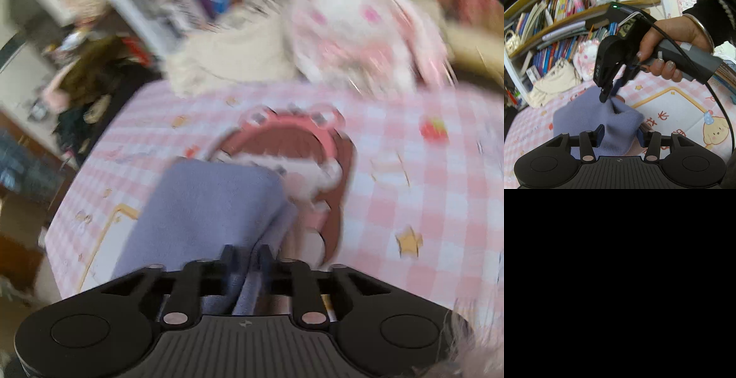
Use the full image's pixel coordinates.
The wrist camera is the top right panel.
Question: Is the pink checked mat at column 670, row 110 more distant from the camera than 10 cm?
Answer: Yes.

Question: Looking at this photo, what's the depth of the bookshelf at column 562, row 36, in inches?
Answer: It's 15.9 in away.

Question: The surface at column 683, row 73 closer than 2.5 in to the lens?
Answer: No.

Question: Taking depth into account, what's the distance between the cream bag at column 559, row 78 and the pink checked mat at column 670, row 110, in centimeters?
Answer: Around 49.8 cm, point to point.

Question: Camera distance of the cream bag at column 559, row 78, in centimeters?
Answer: Maybe 46.7 cm.

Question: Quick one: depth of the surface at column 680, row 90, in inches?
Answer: Estimated at 11.6 in.

